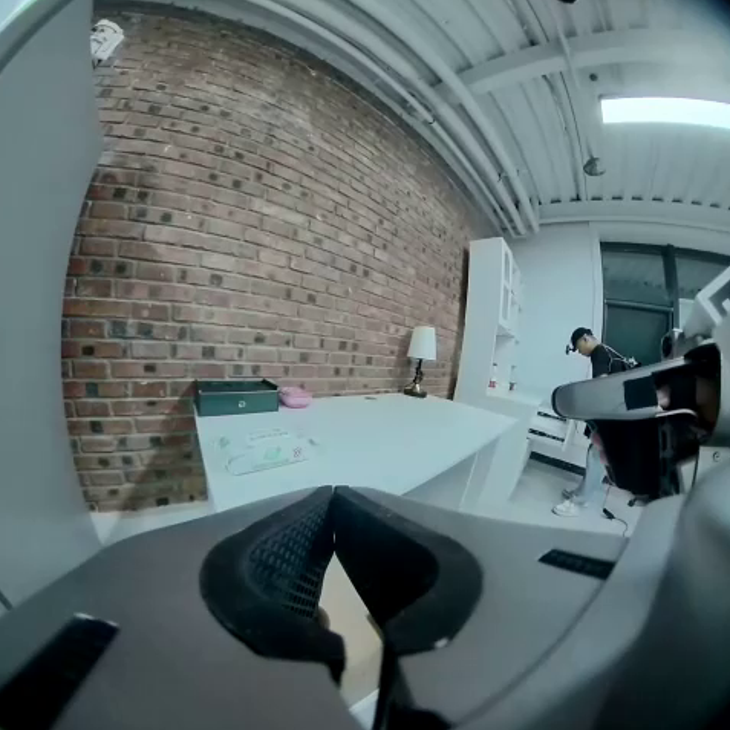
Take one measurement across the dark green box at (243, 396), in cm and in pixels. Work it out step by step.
Actual span ≈ 25.8 cm
Edge pixels: (194, 399), (278, 394)
Span in pixels = √((278 − 194)² + (399 − 394)²) = 84 px
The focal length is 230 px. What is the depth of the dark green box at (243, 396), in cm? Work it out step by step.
Depth = focal length × actual span / span in pixels = 230 × 25.8 / 84 = 70.6 cm
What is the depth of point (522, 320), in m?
2.440
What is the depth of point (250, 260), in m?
0.757
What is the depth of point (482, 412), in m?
1.108
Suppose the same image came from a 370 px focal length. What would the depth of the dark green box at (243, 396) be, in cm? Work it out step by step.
Depth = focal length × actual span / span in pixels = 370 × 25.8 / 84 = 113.6 cm
